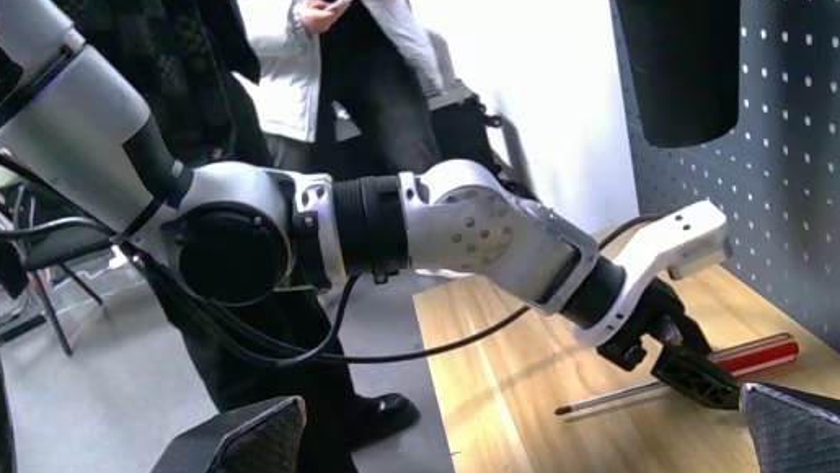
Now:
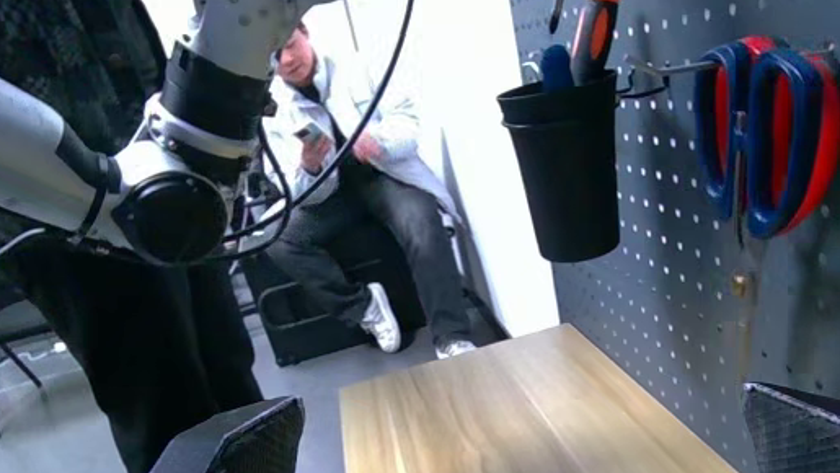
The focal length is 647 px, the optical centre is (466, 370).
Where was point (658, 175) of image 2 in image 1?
[784, 36]
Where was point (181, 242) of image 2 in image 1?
moved
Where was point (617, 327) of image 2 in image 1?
hidden
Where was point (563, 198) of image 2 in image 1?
[678, 72]
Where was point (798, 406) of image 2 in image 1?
on the gripper
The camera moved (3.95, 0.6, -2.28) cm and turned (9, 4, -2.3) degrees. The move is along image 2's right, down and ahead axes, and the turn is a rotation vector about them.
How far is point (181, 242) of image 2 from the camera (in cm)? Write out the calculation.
In image 1: it moved, so can't triangulate
Estimated depth ~ 39.9 cm
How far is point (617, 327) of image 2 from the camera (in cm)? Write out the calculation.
In image 1: hidden, so can't triangulate
Estimated depth ~ 66.3 cm
